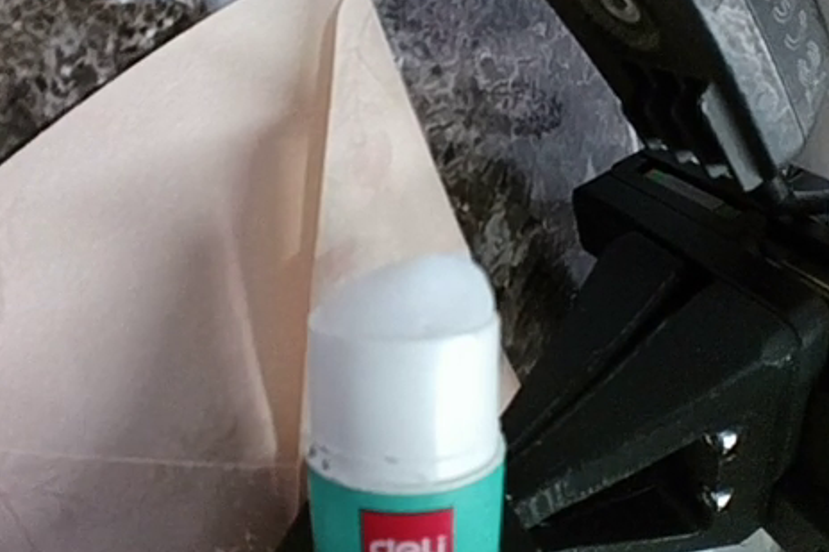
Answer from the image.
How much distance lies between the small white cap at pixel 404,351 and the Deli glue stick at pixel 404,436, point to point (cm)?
approximately 1 cm

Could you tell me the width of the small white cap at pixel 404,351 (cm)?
approximately 2 cm

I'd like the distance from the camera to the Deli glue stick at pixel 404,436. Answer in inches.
approximately 2 in

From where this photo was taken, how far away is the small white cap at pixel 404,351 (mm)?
approximately 56 mm

